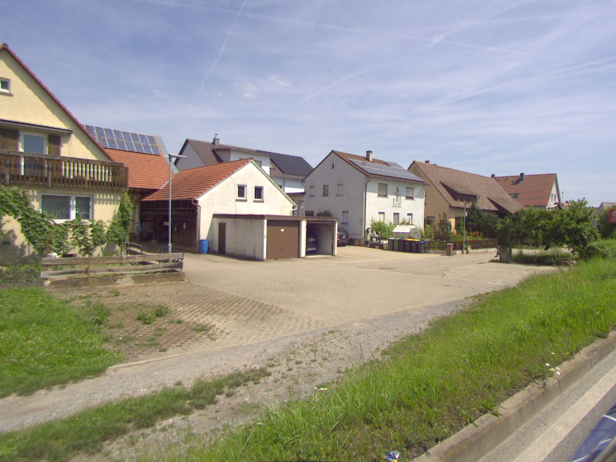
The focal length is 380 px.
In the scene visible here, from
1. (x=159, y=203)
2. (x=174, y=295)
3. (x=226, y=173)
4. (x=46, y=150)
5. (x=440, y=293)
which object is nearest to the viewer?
(x=174, y=295)

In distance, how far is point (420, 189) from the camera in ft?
140

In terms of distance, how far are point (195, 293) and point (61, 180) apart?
10.5 metres

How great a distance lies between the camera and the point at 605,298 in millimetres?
6703

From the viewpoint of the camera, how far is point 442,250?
31078 millimetres

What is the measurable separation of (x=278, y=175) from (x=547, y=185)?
54.6m

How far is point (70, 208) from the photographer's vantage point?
56.8 feet

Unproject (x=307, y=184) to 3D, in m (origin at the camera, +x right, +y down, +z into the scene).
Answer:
(-0.10, -5.01, 42.46)

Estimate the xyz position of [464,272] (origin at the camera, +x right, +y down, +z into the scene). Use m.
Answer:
(7.09, 1.82, 17.28)

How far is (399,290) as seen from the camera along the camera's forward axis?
38.9 ft

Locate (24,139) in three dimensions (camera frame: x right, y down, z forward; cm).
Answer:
(-1322, -412, 1782)

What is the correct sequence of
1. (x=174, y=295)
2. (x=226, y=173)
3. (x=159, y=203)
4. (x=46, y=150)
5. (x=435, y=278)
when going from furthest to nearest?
(x=159, y=203) → (x=226, y=173) → (x=46, y=150) → (x=435, y=278) → (x=174, y=295)

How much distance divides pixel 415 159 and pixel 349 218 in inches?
709

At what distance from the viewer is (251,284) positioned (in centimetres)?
1260

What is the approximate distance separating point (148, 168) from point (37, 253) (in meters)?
20.1

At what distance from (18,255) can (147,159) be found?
22149mm

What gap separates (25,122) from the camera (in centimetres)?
1740

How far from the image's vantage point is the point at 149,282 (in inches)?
490

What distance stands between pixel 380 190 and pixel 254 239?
768 inches

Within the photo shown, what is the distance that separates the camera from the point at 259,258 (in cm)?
2186

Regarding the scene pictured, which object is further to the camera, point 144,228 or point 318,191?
point 318,191

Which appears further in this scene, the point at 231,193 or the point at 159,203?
the point at 159,203

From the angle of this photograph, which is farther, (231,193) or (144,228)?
(144,228)
